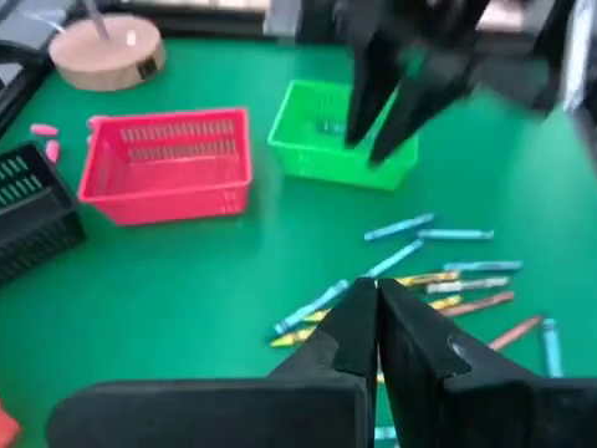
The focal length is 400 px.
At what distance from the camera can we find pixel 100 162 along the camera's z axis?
1.325 feet

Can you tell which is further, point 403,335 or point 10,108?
point 10,108

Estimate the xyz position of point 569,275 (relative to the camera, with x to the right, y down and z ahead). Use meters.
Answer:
(0.275, 0.052, 0.382)

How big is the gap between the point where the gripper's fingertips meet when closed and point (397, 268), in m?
0.293

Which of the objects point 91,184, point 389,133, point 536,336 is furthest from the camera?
point 91,184

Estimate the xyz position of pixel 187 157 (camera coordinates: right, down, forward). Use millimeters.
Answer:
(-124, -75, 469)

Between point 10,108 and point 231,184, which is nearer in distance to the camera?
point 231,184

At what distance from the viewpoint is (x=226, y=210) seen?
41.6 cm

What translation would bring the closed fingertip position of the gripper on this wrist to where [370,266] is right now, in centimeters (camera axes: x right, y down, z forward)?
(5.0, 2.2, 28.3)

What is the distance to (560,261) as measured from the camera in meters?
0.392

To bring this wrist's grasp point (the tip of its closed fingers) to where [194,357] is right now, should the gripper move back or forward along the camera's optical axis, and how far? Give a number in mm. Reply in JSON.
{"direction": "forward", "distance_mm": 229}

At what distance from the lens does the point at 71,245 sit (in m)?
0.401

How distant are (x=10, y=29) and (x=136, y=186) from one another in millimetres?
319

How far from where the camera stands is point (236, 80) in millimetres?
573

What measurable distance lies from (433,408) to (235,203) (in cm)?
36.0

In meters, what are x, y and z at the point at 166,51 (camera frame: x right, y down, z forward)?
(-0.191, -0.250, 0.607)

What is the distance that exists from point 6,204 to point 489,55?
450 millimetres

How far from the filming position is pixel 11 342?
345mm

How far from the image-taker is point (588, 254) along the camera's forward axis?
397mm

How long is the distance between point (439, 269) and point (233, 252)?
0.204m

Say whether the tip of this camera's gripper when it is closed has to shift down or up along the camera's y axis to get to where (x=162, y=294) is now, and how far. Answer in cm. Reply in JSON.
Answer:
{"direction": "down", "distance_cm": 4.3}

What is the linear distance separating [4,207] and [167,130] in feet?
0.562

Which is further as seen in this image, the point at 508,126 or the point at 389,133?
the point at 508,126

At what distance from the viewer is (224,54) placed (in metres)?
0.610

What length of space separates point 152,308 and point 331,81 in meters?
0.388

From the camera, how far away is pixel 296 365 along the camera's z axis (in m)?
0.062

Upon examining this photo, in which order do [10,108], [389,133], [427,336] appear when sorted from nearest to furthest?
[427,336], [389,133], [10,108]
